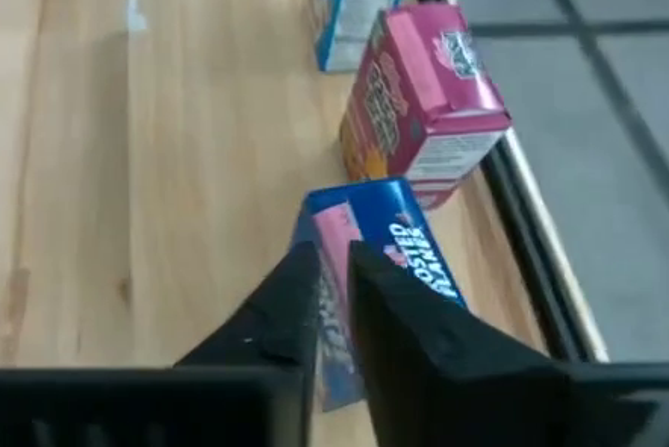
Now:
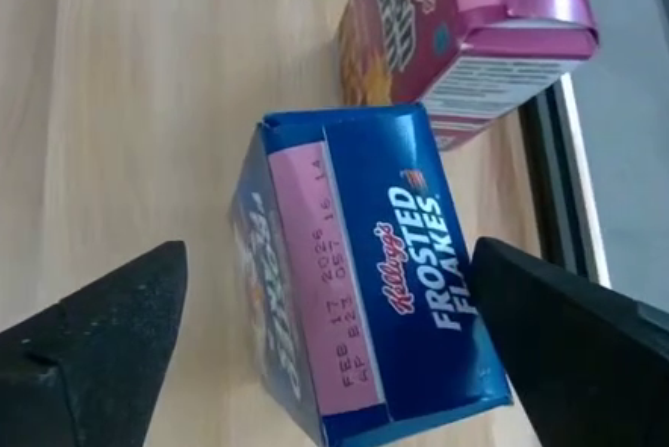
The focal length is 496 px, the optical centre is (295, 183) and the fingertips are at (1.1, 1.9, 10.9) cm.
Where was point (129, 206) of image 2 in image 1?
[201, 283]
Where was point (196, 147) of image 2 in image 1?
[245, 231]
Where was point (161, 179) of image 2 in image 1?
[221, 259]
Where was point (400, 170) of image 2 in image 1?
[395, 213]
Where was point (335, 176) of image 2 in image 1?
[356, 222]
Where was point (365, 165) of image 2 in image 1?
[373, 213]
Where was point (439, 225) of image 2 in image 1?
[424, 243]
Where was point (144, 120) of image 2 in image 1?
[203, 215]
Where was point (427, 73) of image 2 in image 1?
[410, 152]
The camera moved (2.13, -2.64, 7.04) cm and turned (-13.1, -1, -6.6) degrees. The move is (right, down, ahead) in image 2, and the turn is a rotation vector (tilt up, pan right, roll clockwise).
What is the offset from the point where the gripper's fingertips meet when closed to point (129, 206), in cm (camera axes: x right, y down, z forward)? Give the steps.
Match in image 1: (201, 283)
Lens distortion: small
Corrected for the turn = (201, 283) rotated by (13.1, 1, 6.6) degrees = (207, 158)
Disparity in x = 207 - 129 = 78 px
Pixels from centre = 207 - 295 = -88 px
Depth = (focal length · move right - pixels from centre · move ahead) / disparity = (496 · 2.13 - (-88) · 7.04) / 78 = (1056.48 - (-619.52)) / 78 = 1676 / 78 = 21.5 cm
Right of the camera = (x - centre x) · depth / focal length = (129 - 295) · 21.5 / 496 = -7.2 cm
Down from the camera = (y - centre y) · depth / focal length = (206 - 183) · 21.5 / 496 = 1.0 cm
Offset = (right, down, depth) - fingertips = (-7.2, 1.0, 21.5) - (1.1, 1.9, 10.9) = (-8.3, -0.9, 10.6) cm
Between the fingers? no
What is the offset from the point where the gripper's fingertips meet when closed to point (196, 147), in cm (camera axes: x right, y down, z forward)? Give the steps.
Match in image 1: (245, 231)
Lens distortion: small
Corrected for the turn = (245, 231) rotated by (13.1, 1, 6.6) degrees = (255, 112)
Disparity in x = 255 - 196 = 59 px
Pixels from centre = 255 - 295 = -40 px
Depth = (focal length · move right - pixels from centre · move ahead) / disparity = (496 · 2.13 - (-40) · 7.04) / 59 = (1056.48 - (-281.6)) / 59 = 1338.08 / 59 = 22.7 cm
Right of the camera = (x - centre x) · depth / focal length = (196 - 295) · 22.7 / 496 = -4.5 cm
Down from the camera = (y - centre y) · depth / focal length = (147 - 183) · 22.7 / 496 = -1.6 cm
Offset = (right, down, depth) - fingertips = (-4.5, -1.6, 22.7) - (1.1, 1.9, 10.9) = (-5.6, -3.5, 11.8) cm
Between the fingers? no
